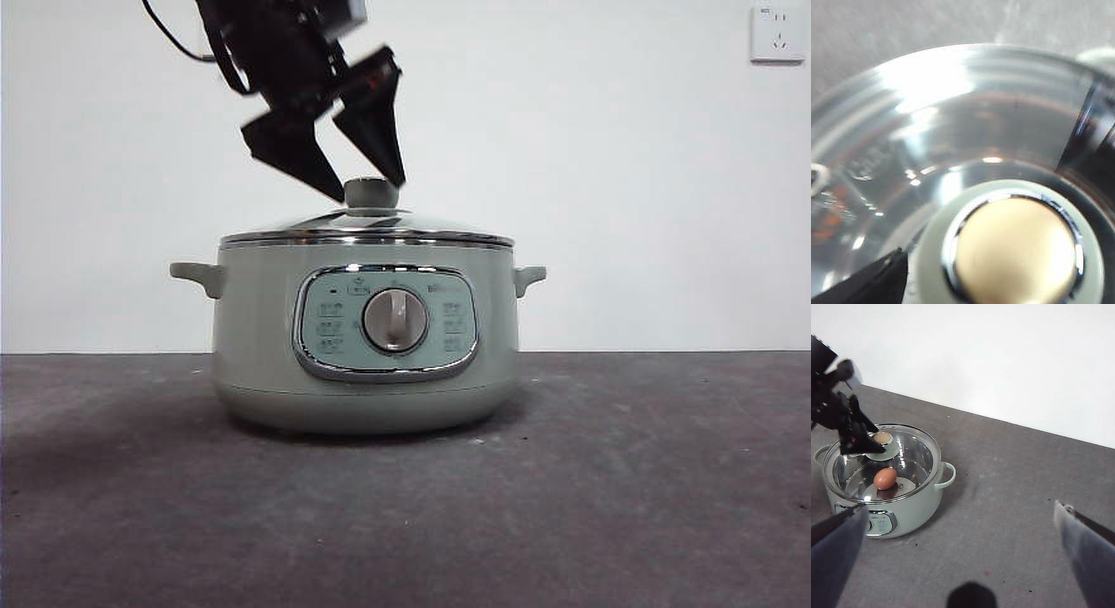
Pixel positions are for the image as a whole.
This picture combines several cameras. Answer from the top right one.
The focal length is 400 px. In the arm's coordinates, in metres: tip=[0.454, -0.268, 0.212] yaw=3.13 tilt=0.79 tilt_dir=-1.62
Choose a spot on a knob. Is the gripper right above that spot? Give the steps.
Knob: at (1011, 271)
Spot straight below the gripper: (1013, 259)
Offset right in the picture ~ -0.001 m
Offset up in the picture ~ -0.004 m
Picture right, in the arm's axes = (cos(yaw), sin(yaw)) = (cos(3.13), sin(3.13)) = (-1.000, 0.012)
Picture up, in the arm's axes = (-sin(yaw), cos(yaw)) = (-0.012, -1.000)
Move = offset right * picture right + offset up * picture up = -0.001 * (-1.000, 0.012) + (-0.004) * (-0.012, -1.000) = (0.001, 0.004) m
Goal = tip + move = (0.454, -0.268) + (0.001, 0.004) = (0.455, -0.264) m
Length of the move = sqrt(0.001**2 + 0.004**2) = 0.004 m
Lined up (within 0.02 m)? 0.004 < 0.02, so yes
